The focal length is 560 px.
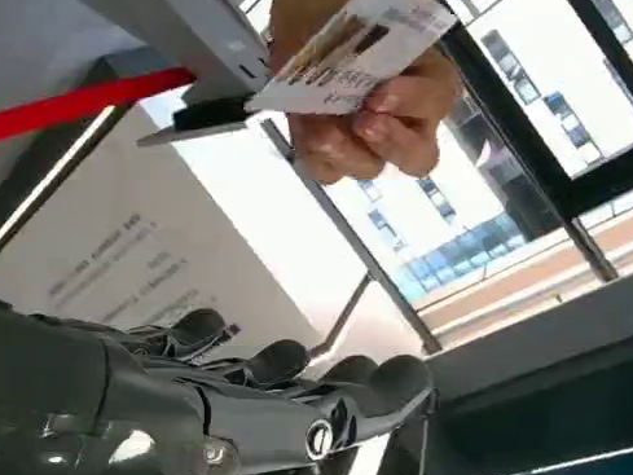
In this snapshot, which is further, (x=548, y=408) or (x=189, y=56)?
(x=548, y=408)

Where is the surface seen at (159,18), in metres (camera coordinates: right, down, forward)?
(-0.369, -0.514, 1.282)

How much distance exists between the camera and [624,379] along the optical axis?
10.494ft

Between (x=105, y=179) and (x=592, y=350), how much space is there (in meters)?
3.147

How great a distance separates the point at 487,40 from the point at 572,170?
0.949 meters

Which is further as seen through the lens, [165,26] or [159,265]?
[159,265]

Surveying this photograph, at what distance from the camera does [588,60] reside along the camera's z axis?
10.554 ft

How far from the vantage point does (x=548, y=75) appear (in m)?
3.312

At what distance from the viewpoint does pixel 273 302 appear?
3441 mm

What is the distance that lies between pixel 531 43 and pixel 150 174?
2.391 meters

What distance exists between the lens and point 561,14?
316.0cm

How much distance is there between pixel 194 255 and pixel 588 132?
2.495m

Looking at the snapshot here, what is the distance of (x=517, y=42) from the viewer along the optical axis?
10.782 ft

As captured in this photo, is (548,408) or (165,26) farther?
(548,408)

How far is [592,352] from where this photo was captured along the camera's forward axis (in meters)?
3.306

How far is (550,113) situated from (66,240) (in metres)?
3.333

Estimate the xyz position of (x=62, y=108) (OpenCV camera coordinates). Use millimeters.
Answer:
(-477, -243, 1019)

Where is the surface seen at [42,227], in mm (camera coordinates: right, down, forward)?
(-2014, -75, 3987)

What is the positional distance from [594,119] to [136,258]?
2.990 m

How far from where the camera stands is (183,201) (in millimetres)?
3407

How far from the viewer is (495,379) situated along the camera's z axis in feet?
11.908
